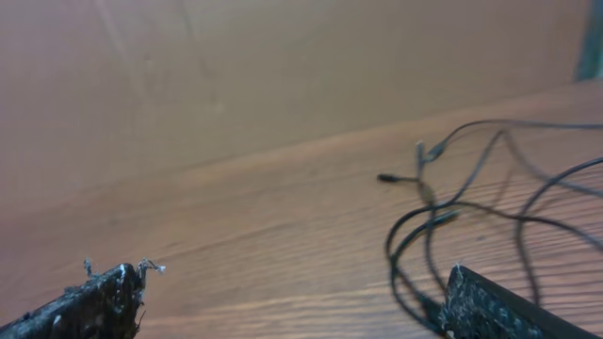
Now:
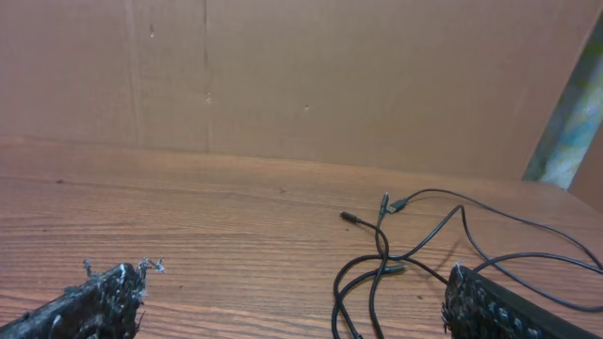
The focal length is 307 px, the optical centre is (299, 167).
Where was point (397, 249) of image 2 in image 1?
[445, 195]
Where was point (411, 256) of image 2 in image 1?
[460, 199]
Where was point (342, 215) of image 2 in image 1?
[379, 177]
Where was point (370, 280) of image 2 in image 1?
[422, 234]
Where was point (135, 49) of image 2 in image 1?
[138, 81]
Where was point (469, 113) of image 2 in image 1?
[489, 30]
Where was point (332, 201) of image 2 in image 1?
[365, 167]
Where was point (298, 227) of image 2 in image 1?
[337, 202]
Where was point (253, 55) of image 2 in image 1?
[246, 48]
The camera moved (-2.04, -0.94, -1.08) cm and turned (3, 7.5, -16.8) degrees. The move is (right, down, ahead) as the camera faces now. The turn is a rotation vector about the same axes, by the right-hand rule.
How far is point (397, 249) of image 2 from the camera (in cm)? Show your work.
In image 1: (445, 195)
Lens distortion: small
With the camera's turn undone = (445, 195) rotated by (-3, -7.5, 16.8) degrees = (384, 243)
Parallax in x = 384 - 397 = -13 px
Pixels from centre = 384 - 299 = 85 px
Depth = (focal length * move right - pixels from centre * move ahead) / parallax = (307 * (-2.04) - 85 * (-1.08)) / (-13) = (-626.28 - (-91.8)) / (-13) = -534.48 / (-13) = 41.1 cm
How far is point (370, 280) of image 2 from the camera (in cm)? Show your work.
In image 1: (422, 234)
Lens distortion: small
With the camera's turn undone = (422, 234) rotated by (-3, -7.5, 16.8) degrees = (354, 274)
Parallax in x = 354 - 370 = -16 px
Pixels from centre = 354 - 299 = 55 px
Depth = (focal length * move right - pixels from centre * move ahead) / parallax = (307 * (-2.04) - 55 * (-1.08)) / (-16) = (-626.28 - (-59.4)) / (-16) = -566.88 / (-16) = 35.4 cm
